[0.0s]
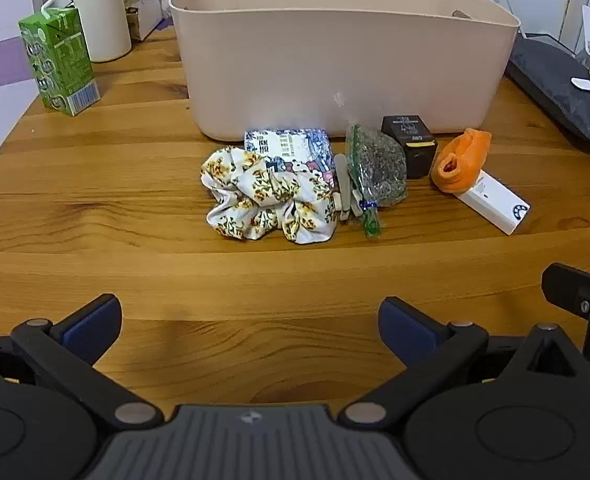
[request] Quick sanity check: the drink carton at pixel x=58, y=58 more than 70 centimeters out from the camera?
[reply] no
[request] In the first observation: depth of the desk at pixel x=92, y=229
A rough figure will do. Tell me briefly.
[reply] Roughly 25 centimeters.
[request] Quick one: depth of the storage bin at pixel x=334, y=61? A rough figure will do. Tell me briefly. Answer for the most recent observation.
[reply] Around 25 centimeters.
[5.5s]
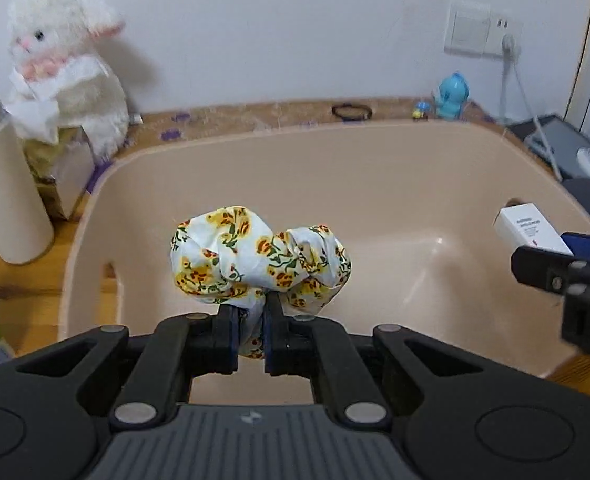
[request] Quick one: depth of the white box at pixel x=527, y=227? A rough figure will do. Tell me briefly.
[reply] Roughly 18 centimeters from the viewpoint.
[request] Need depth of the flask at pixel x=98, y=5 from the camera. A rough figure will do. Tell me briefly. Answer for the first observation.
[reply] About 37 centimeters.
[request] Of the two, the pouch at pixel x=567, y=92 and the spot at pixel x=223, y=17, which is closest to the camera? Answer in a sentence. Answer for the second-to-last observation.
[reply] It's the spot at pixel x=223, y=17.
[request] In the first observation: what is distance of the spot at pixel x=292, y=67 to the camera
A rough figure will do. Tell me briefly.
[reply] Looks like 26 centimeters.
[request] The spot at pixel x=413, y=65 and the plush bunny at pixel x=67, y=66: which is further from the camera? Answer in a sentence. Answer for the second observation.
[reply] The spot at pixel x=413, y=65 is deeper.
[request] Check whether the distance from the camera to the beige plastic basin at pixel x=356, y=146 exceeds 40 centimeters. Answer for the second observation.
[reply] no
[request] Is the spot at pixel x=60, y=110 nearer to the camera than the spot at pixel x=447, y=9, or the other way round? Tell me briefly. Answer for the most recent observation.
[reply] The spot at pixel x=60, y=110, by the look of it.
